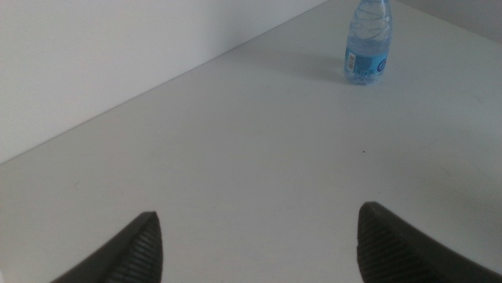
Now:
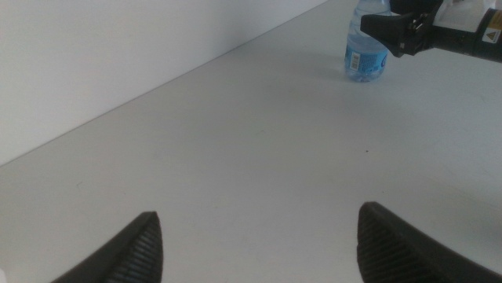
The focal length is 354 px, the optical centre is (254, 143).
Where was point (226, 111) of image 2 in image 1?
[224, 111]
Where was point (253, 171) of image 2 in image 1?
[251, 172]
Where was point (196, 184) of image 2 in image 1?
[194, 184]
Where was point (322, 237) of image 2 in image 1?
[320, 237]
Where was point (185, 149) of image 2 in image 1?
[183, 149]
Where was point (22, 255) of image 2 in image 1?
[20, 255]
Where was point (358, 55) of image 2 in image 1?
[353, 56]
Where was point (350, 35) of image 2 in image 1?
[349, 37]
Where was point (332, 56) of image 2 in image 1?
[331, 57]
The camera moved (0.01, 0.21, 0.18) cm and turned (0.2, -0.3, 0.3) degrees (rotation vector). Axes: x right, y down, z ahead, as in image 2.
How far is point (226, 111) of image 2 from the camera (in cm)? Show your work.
In image 1: (224, 111)
Lens distortion: small
With the camera's turn undone = (224, 111) rotated by (-0.2, 0.3, -0.3) degrees = (226, 112)
Shift in y = 112 − 111 = 1 px, too small to triangulate
Depth ≈ 57.7 cm
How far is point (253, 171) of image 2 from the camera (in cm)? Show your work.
In image 1: (251, 172)
Lens distortion: small
With the camera's turn undone = (251, 172) rotated by (-0.2, 0.3, -0.3) degrees = (253, 173)
Shift in y = 173 − 171 = 2 px, too small to triangulate
Depth ≈ 49.0 cm
